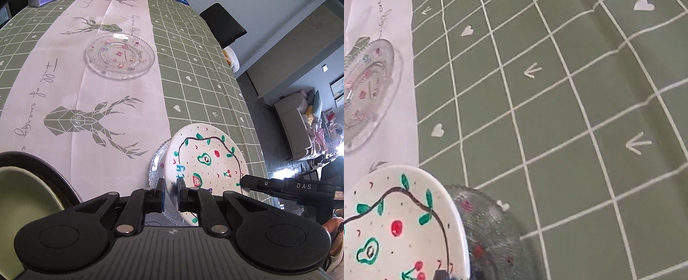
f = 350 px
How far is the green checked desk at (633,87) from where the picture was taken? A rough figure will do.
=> 0.22 m
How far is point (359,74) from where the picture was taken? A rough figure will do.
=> 0.45 m
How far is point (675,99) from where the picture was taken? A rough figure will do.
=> 0.20 m
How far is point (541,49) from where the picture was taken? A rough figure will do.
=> 0.28 m
